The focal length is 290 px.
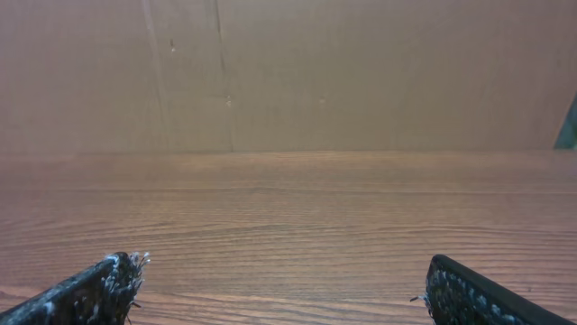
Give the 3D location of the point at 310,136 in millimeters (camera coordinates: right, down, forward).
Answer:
(53, -52, 627)

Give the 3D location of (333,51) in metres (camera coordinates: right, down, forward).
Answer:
(0.090, -0.207, 0.555)

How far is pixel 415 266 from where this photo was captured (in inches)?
13.03

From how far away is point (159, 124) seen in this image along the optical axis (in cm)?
64.3

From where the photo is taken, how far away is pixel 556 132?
0.583 metres

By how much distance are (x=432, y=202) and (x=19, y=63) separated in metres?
0.847

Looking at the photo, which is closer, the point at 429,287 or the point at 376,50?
the point at 429,287

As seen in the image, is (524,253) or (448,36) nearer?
(524,253)

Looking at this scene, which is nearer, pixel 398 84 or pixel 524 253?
pixel 524 253

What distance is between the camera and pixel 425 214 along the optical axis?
416 millimetres

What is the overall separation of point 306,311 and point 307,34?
0.464 meters

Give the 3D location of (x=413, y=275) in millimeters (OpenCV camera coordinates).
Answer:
(140, 126, 319)

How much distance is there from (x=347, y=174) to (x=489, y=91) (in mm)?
327

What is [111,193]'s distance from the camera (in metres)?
0.514

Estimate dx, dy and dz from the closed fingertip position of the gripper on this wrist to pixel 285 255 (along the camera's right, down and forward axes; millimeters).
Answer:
(-1, 80, 264)

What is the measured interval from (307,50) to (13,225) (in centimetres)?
56.5

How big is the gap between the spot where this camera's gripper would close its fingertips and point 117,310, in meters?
0.049

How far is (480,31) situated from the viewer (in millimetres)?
520

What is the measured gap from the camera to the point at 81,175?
1.917 ft

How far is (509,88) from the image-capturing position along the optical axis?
1.827ft

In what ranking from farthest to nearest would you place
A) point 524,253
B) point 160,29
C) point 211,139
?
point 211,139
point 160,29
point 524,253

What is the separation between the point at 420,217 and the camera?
0.412 m

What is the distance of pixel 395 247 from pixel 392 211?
7.8 centimetres

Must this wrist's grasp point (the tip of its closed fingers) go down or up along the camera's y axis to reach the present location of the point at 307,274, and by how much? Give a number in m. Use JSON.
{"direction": "down", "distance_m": 0.093}

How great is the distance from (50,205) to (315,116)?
504 mm

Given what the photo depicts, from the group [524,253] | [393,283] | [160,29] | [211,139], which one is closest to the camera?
[393,283]

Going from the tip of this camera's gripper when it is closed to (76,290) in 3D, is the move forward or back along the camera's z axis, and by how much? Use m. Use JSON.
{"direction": "back", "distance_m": 0.027}
